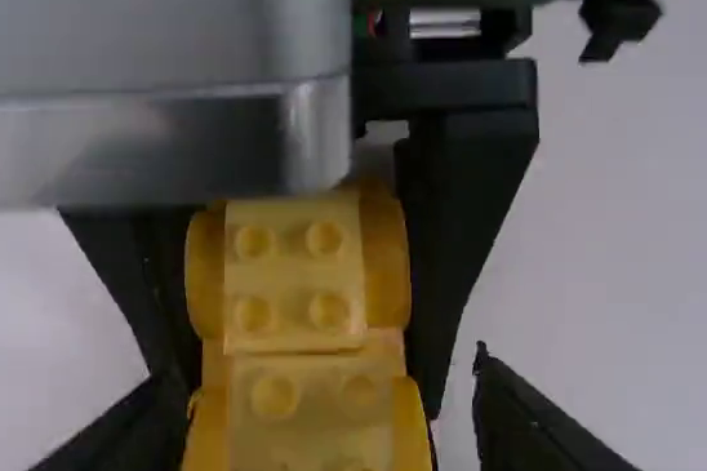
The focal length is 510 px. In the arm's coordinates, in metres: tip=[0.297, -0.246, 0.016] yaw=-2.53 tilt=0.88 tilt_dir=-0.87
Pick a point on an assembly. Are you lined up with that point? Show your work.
Assembly: pixel (301, 279)
Where the gripper would land if lowered vertically: (333, 389)
Gap right in the image ≈ -0.006 m
Gap up in the image ≈ 0.020 m
Image right, in the arm's axes = (cos(yaw), sin(yaw)) = (cos(-2.53), sin(-2.53)) = (-0.819, -0.574)
Image up, in the arm's axes = (-sin(yaw), cos(yaw)) = (0.574, -0.819)
Move = gap right × image right + gap up × image up = -0.006 × (-0.819, -0.574) + 0.020 × (0.574, -0.819) = (0.016, -0.013) m
New position = tip + move = (0.297, -0.246) + (0.016, -0.013) = (0.313, -0.259) m
Length of the move = √(0.016² + (-0.013)²) = 0.021 m
Lined up (within 0.02 m)? 0.021 ≥ 0.02, so no
